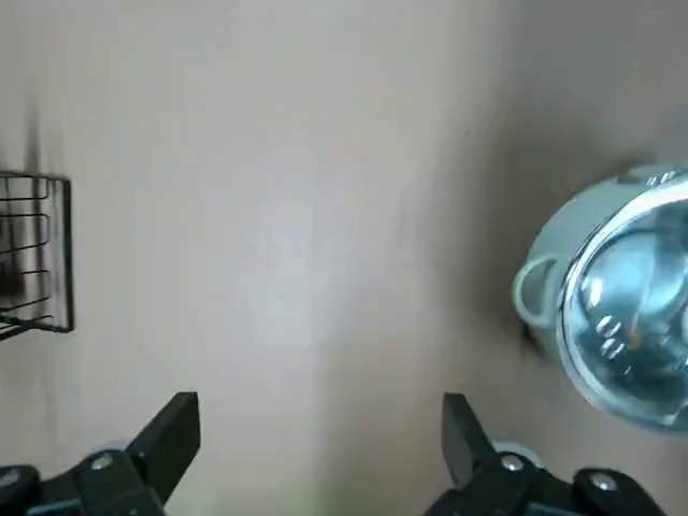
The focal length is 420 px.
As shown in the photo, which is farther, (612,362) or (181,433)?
(612,362)

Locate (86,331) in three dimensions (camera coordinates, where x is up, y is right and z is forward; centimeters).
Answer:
(-10.3, -39.4, 62.8)

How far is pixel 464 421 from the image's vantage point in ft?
0.38

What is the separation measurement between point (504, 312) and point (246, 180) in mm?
373

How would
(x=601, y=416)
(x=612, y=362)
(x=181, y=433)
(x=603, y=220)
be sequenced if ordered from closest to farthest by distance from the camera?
1. (x=181, y=433)
2. (x=603, y=220)
3. (x=612, y=362)
4. (x=601, y=416)

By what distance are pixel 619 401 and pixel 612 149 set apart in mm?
278

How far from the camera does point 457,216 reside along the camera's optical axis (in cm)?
51.5

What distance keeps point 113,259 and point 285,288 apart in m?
0.26

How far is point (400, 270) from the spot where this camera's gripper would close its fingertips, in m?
0.39

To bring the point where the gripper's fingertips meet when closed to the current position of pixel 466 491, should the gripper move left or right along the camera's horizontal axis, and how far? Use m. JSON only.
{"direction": "right", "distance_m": 0.032}

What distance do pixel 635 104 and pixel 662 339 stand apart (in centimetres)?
26.7

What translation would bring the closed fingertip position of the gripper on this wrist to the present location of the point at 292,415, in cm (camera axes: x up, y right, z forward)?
(-16.7, -6.8, 44.3)

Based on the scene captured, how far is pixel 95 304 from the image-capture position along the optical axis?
61.7cm

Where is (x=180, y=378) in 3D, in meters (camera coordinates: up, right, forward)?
(-0.171, -0.246, 0.617)

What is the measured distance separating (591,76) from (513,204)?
0.533ft

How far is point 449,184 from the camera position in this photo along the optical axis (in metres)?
0.51

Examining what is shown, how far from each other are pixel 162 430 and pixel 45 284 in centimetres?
65.0

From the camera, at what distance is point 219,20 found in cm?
51.7

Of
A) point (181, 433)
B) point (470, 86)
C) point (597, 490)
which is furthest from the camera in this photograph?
point (470, 86)

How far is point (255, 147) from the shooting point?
0.54 m

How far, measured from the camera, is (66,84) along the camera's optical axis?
0.56m

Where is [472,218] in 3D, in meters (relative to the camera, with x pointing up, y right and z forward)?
(0.056, 0.156, 0.513)

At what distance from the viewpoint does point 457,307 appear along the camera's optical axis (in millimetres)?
535

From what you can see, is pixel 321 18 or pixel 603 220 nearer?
pixel 603 220

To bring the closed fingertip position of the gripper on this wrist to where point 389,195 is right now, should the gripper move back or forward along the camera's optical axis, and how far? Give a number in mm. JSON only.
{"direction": "forward", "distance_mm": 367}

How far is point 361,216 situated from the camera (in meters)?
0.53
